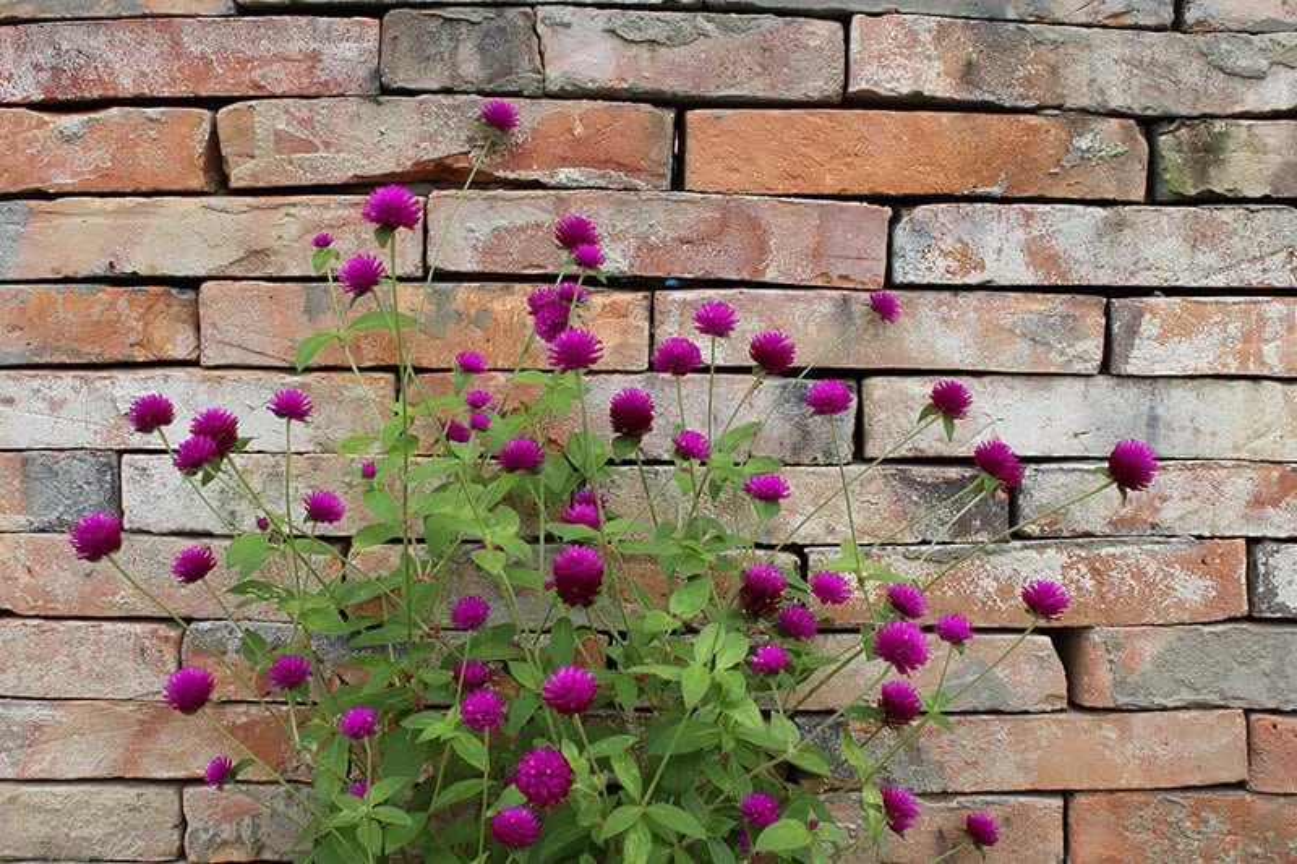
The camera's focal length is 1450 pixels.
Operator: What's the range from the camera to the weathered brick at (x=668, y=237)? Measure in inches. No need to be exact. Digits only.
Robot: 27
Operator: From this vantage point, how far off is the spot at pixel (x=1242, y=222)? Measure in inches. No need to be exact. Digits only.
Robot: 28
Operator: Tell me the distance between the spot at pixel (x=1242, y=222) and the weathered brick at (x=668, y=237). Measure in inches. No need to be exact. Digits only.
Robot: 11
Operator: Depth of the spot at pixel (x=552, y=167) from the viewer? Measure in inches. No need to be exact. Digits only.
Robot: 27
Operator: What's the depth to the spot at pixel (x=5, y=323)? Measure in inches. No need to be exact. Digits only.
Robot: 28
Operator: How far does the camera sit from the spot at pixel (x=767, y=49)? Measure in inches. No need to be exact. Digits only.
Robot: 27
